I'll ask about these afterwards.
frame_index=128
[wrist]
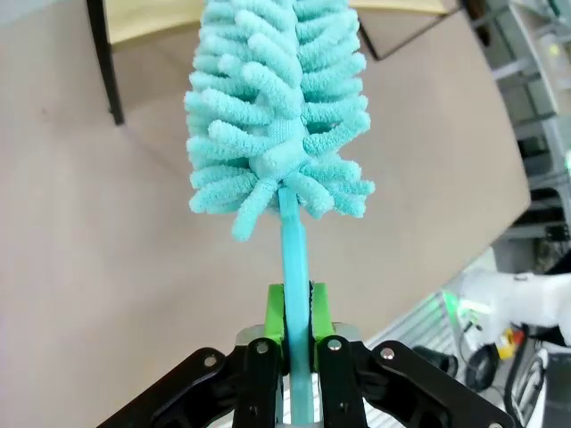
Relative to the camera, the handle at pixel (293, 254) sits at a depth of 12.0 cm.
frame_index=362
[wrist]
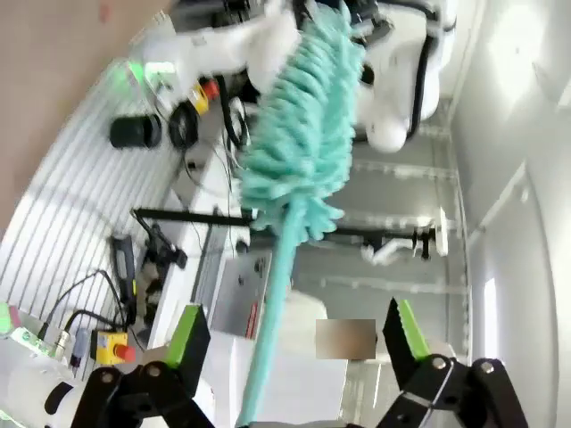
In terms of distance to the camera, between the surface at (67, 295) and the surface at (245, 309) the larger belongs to the surface at (245, 309).
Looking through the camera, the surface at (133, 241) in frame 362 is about 78.5 cm away.
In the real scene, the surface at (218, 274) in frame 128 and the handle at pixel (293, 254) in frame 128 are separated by 26.8 cm, point to point.
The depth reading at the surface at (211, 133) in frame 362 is 111.0 cm.
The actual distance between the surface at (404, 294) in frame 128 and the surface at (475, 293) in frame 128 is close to 32.5 cm.
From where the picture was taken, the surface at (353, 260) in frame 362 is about 298.7 cm away.
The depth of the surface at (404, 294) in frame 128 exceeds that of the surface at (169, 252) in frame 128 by 14.7 cm.
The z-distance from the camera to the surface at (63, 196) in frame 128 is 29.5 cm.
